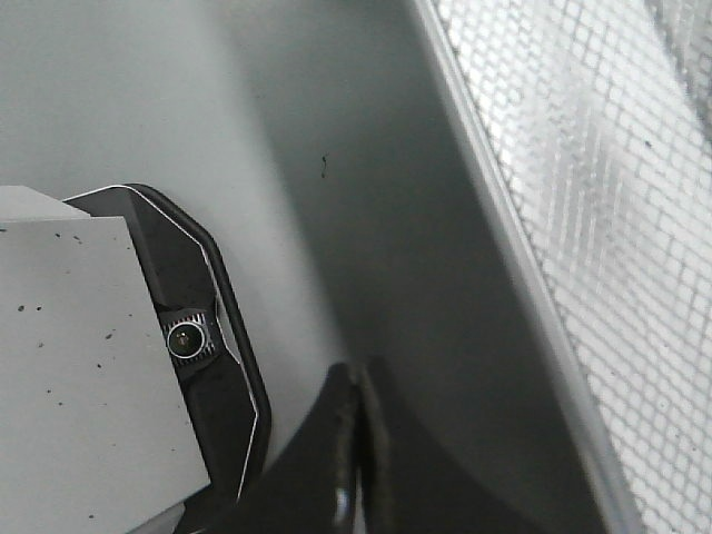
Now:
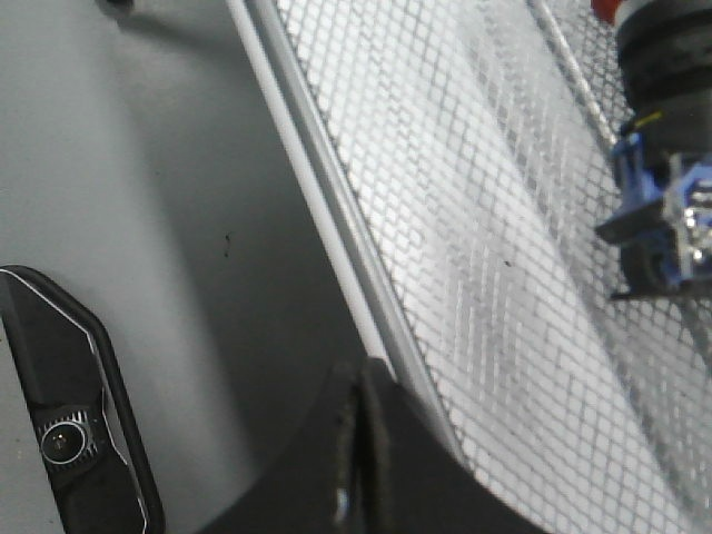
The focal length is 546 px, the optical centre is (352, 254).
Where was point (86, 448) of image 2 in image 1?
[205, 346]
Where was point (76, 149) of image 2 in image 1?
[183, 74]
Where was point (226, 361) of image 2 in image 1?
[324, 276]
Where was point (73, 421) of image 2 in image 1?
[193, 321]
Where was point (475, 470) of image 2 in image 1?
[577, 346]
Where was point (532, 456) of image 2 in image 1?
[635, 336]
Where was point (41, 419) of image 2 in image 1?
[166, 319]
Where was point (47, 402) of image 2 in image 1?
[170, 304]
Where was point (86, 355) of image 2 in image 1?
[200, 265]
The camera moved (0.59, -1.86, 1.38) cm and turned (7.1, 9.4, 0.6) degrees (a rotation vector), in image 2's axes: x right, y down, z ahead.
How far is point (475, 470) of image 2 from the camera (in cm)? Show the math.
Same point in image 1: (577, 346)
Lens distortion: small
With the camera's turn undone = (577, 346) rotated by (-7.1, -9.4, -0.6) degrees = (484, 409)
Disparity in y = 409 − 470 = -61 px
Pixels from centre = 409 − 254 = 155 px
Depth = (focal length × move down − pixels from centre × move ahead) / disparity = (546 × (-1.86) − 155 × 1.38) / (-61) = (-1015.56 − 213.9) / (-61) = -1229.46 / (-61) = 20.2 cm
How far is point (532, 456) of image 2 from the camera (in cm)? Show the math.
Same point in image 1: (635, 336)
Lens distortion: small
With the camera's turn undone = (635, 336) rotated by (-7.1, -9.4, -0.6) degrees = (536, 396)
Disparity in y = 396 − 456 = -60 px
Pixels from centre = 396 − 254 = 142 px
Depth = (focal length × move down − pixels from centre × move ahead) / disparity = (546 × (-1.86) − 142 × 1.38) / (-60) = (-1015.56 − 195.96) / (-60) = -1211.52 / (-60) = 20.2 cm
